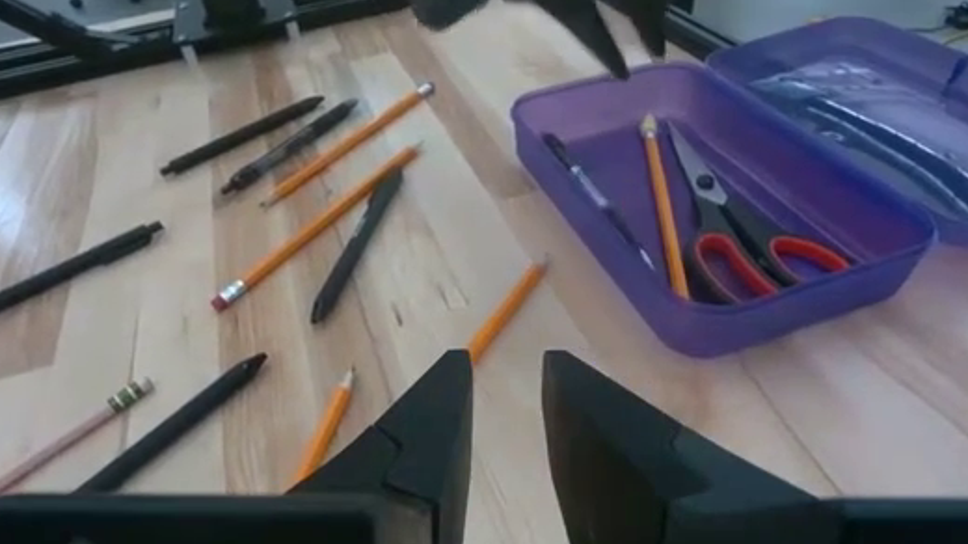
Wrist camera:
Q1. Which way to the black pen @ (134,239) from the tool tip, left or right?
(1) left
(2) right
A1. 1

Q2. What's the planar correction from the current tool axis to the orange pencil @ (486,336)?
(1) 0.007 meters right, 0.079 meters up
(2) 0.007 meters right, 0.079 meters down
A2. 2

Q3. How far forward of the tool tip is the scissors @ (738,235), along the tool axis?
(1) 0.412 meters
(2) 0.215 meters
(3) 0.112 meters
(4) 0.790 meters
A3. 2

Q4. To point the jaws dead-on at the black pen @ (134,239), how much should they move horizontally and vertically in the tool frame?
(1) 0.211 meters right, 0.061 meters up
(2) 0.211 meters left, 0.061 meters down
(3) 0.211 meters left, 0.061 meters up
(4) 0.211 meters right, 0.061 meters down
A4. 2

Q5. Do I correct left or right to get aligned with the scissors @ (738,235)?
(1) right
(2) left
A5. 1

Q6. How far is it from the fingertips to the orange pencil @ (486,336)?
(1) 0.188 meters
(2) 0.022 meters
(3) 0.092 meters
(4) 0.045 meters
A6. 1

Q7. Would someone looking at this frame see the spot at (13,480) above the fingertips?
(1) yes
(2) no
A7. 2

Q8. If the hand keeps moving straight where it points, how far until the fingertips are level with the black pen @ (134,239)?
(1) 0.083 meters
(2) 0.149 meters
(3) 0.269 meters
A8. 3

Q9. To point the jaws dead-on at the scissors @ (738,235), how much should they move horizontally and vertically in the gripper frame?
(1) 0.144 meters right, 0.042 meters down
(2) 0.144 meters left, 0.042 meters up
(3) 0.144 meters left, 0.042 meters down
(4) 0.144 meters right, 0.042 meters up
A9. 1

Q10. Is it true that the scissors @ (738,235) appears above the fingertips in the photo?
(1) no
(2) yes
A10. 2

